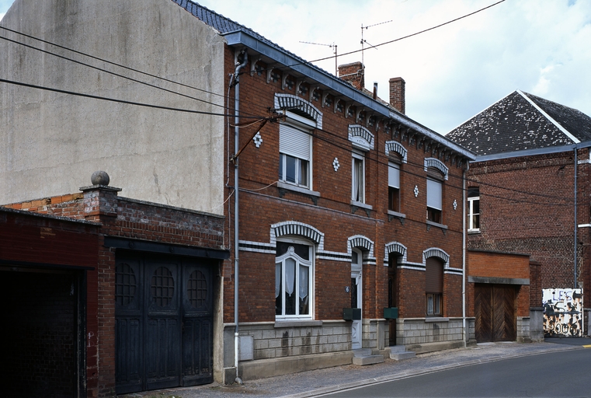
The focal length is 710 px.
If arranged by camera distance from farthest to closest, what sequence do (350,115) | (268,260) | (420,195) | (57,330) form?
(420,195) > (350,115) > (268,260) > (57,330)

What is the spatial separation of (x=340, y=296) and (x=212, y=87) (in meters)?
6.83

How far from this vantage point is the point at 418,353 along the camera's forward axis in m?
22.9

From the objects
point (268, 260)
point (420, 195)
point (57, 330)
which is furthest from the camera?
point (420, 195)

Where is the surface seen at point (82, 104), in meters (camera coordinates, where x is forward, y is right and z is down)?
(17.83, -5.33, -2.36)

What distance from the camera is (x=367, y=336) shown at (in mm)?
20234

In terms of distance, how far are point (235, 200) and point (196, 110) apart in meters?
2.21

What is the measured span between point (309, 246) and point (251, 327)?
130 inches

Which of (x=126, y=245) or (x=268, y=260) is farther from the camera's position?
(x=268, y=260)

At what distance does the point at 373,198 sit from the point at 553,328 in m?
15.3

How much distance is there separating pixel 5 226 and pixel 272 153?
7.33m

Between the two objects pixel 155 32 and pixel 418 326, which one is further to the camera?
pixel 418 326

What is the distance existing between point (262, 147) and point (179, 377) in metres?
5.53

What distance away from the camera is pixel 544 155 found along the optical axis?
33.5 m

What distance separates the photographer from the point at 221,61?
1533 centimetres

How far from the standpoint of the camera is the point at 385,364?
19.4 metres

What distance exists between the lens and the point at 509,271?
2784cm

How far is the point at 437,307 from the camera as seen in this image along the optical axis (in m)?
25.0

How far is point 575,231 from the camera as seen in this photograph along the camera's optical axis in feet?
105

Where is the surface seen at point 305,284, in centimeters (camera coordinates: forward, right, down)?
(1800, 26, 217)

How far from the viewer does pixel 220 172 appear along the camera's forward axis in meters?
15.1

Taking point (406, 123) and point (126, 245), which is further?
point (406, 123)

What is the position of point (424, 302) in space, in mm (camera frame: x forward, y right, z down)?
(23719, 4297, 3455)
